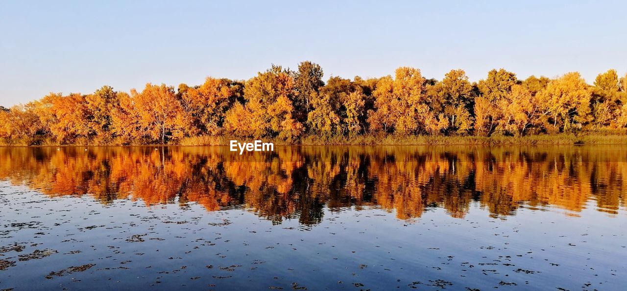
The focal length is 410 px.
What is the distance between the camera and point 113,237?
15.9 metres

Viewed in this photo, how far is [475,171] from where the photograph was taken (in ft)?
121

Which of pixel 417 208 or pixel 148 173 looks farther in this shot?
pixel 148 173

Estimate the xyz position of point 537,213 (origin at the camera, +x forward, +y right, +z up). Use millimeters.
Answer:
(20094, 10900, -3295)

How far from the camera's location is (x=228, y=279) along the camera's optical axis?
11688 millimetres

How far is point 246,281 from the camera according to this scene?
11570 mm

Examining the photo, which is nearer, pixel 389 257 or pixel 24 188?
pixel 389 257

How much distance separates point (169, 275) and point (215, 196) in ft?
43.0

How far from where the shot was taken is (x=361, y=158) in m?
53.5

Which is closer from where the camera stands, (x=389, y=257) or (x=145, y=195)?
(x=389, y=257)

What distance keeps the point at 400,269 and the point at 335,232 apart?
455cm

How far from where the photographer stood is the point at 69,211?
67.4 feet

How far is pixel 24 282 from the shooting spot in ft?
37.2

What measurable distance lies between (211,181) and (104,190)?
7209 millimetres

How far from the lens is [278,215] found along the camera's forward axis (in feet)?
65.4

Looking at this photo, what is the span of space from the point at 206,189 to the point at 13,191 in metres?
12.3

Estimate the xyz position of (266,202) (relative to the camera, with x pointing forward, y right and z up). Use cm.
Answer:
(2308, -262, -318)

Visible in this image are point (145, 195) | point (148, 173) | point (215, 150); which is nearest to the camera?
point (145, 195)

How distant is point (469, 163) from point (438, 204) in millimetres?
24794

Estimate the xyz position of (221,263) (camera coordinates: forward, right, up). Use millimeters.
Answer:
(12992, -2895, -3721)

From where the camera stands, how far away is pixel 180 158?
182 ft

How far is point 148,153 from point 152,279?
57.7 metres

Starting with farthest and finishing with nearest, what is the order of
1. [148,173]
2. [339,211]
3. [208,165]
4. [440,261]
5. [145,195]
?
[208,165], [148,173], [145,195], [339,211], [440,261]
